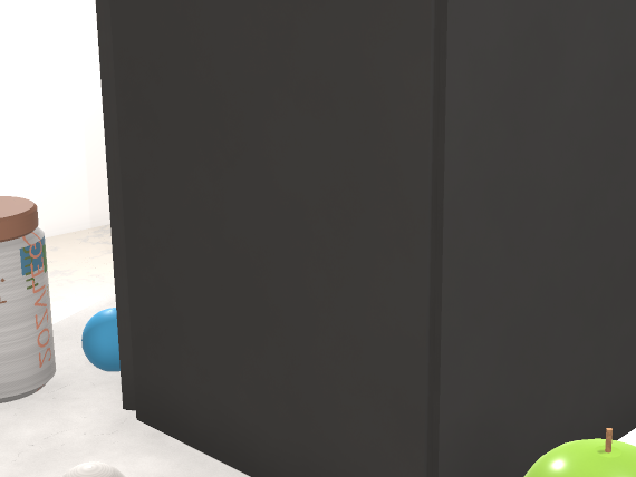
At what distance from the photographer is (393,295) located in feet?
1.494

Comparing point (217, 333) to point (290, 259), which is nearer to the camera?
point (290, 259)

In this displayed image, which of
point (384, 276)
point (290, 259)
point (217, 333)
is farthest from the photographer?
point (217, 333)

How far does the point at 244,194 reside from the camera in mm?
512

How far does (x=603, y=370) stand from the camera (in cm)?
56.4

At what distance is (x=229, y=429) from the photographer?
561mm

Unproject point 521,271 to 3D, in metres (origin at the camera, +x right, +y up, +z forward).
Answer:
(0.095, -0.015, 0.486)

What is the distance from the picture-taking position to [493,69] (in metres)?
0.441

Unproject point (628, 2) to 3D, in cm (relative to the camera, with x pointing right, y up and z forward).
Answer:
(15.3, 11.7, 51.3)

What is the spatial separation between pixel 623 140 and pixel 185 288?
24.3 cm

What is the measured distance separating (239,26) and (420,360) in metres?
0.178

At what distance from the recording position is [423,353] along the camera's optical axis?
45.0cm

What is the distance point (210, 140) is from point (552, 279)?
18.3 centimetres

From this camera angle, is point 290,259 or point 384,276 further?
point 290,259

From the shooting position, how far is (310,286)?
0.492 m

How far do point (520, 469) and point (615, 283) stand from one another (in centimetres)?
11.4

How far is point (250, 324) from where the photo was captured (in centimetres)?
53.0

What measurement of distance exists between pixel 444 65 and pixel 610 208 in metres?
0.166

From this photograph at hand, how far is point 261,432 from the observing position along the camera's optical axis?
54.1 cm

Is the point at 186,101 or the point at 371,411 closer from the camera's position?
the point at 371,411

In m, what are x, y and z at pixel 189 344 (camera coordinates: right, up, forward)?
(-0.071, -0.059, 0.571)

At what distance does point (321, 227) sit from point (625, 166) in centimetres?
17.3

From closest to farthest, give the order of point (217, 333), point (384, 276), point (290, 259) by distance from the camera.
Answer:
point (384, 276)
point (290, 259)
point (217, 333)
